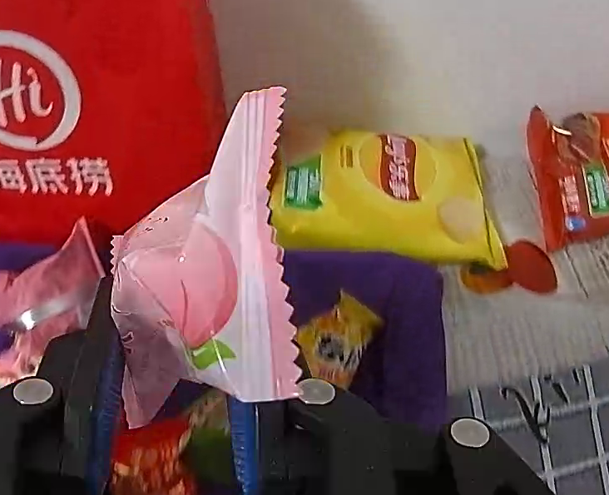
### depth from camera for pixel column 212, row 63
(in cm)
30.4 centimetres

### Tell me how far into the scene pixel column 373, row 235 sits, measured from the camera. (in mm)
349 millimetres

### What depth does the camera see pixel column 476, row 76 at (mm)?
399 millimetres

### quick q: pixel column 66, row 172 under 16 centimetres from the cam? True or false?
false

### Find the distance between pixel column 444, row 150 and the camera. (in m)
0.390 metres

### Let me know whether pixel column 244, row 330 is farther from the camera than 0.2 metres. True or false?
false

